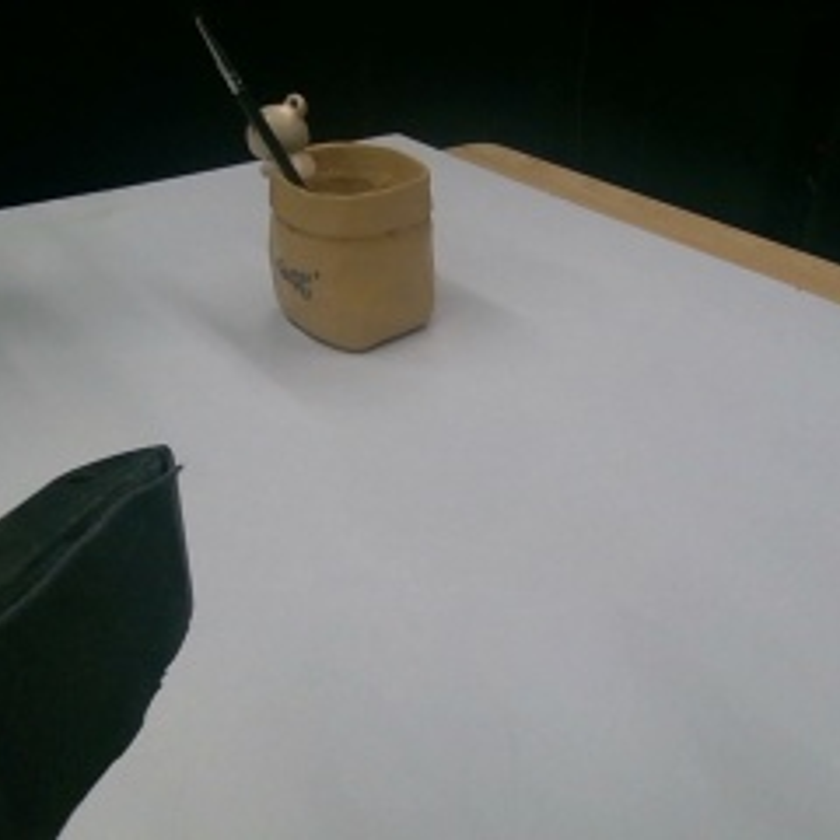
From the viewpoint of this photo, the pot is 335 millimetres away.
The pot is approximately 76 millimetres in width.
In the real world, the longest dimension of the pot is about 107 millimetres.
